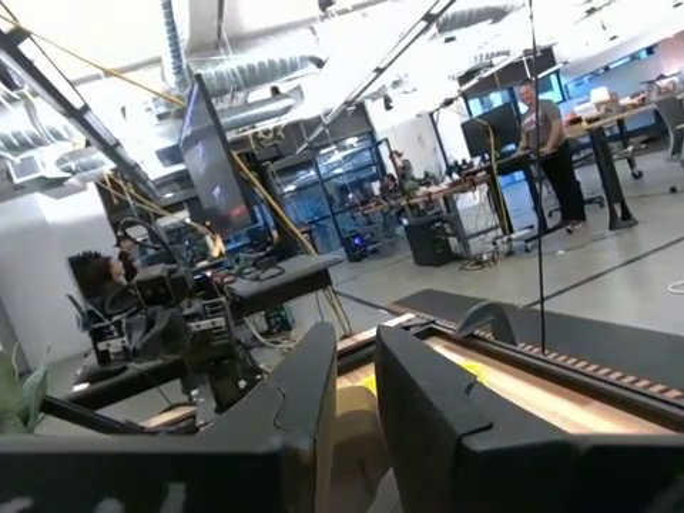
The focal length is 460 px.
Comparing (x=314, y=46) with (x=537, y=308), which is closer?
(x=537, y=308)

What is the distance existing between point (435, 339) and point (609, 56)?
5490mm

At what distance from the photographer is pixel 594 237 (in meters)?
4.20

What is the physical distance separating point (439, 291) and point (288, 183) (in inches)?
95.84

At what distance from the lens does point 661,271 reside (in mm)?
3028

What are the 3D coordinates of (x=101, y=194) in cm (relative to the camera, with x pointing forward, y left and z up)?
(493.4, 264.8, 68.3)

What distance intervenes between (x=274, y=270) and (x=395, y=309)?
9.205 ft

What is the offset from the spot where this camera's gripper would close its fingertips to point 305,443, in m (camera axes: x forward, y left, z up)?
(-0.058, 0.009, -0.002)

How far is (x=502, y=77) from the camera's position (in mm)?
5447

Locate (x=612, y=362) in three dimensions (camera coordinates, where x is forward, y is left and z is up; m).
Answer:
(2.169, -1.233, -0.486)

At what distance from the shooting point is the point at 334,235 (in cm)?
577.6

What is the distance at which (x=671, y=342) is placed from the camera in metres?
2.17

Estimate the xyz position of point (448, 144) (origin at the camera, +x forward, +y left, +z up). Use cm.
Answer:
(550.5, -123.6, 131.4)

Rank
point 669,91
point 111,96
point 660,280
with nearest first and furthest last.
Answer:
point 660,280
point 111,96
point 669,91

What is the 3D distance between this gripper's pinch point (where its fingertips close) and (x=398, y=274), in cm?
512.4

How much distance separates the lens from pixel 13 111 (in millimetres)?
3801

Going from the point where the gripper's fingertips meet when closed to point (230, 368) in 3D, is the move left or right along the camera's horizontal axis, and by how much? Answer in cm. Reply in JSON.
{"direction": "left", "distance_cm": 18.5}

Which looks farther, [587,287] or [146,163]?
[146,163]

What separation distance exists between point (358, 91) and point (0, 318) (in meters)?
4.62

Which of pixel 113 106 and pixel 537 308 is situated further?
pixel 113 106

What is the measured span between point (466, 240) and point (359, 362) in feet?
13.67

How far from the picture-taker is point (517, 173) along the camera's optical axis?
14.974 feet

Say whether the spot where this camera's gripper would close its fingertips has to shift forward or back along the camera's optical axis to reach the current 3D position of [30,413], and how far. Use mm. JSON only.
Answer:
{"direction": "forward", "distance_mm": 478}

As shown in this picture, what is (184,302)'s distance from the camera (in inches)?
23.87

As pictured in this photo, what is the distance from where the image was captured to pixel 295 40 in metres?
4.40

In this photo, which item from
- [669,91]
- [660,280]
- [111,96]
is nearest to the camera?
[660,280]

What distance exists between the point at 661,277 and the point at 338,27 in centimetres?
346.8
